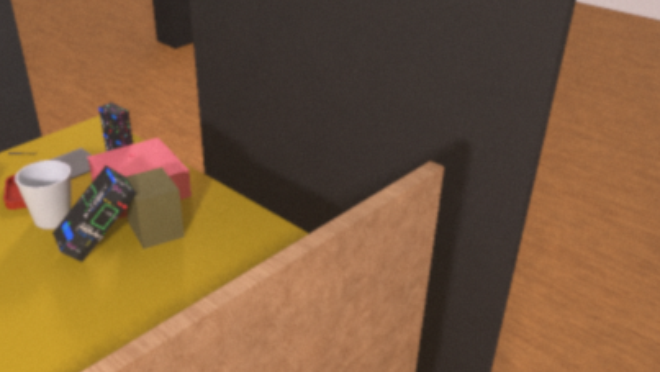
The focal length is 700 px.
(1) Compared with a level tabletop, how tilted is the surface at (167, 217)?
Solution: 90°
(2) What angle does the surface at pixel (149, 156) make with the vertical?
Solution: 90°
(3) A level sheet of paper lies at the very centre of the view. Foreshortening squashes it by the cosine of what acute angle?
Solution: 58°
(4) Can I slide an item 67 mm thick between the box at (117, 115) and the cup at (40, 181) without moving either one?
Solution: yes
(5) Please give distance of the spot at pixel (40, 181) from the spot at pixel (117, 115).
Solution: 172 mm
